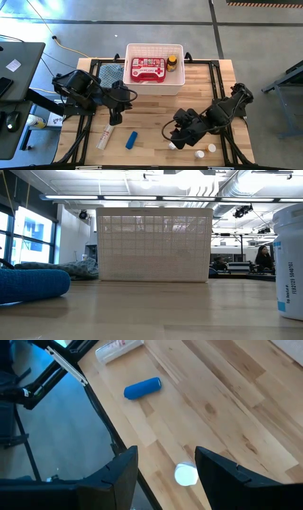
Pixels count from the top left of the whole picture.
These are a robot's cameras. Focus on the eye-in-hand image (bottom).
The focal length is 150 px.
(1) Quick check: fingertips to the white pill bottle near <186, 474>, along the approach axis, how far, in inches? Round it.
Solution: 6in or so.
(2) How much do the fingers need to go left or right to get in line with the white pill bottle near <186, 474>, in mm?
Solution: Looks like 56mm to the right.
